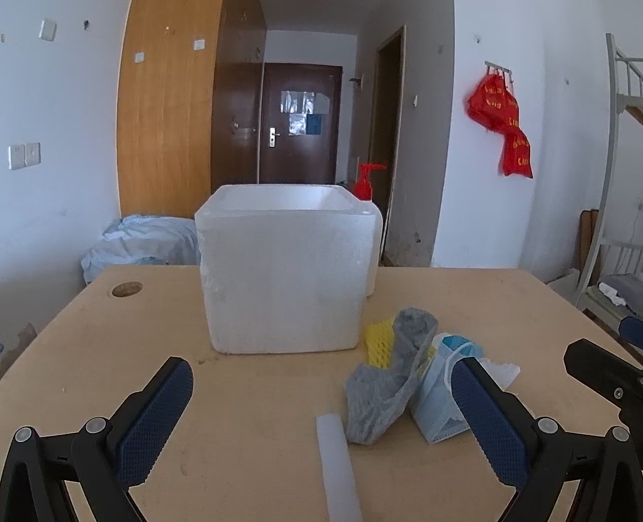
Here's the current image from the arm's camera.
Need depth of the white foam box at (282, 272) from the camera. approximately 0.29 m
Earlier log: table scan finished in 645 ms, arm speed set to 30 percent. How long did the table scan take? The table scan took 645 ms.
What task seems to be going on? It may be clearing the loose items on the table into the white box, though nothing is being held yet.
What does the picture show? Two black robot grippers face a wooden table holding a white foam box, a pump bottle and a small pile of soft items, in a room with a door at the back.
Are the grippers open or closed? They look open.
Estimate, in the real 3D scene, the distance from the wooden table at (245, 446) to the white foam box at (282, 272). approximately 0.16 m
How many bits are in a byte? Eight bits.
